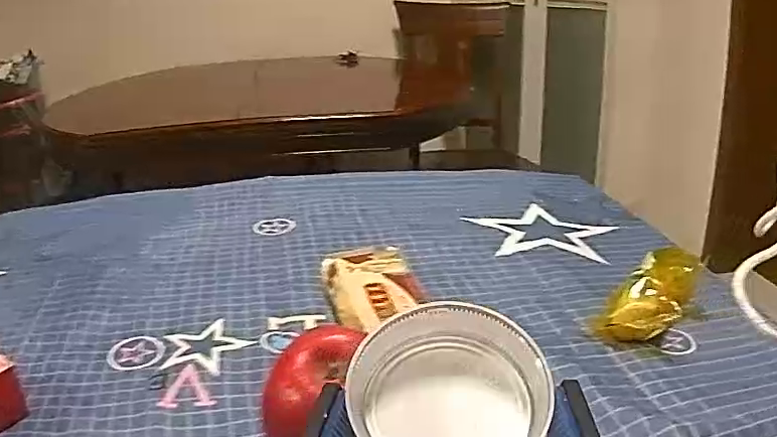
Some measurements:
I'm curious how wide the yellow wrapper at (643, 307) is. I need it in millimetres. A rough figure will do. 46 millimeters
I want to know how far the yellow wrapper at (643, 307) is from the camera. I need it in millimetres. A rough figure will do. 404 millimeters
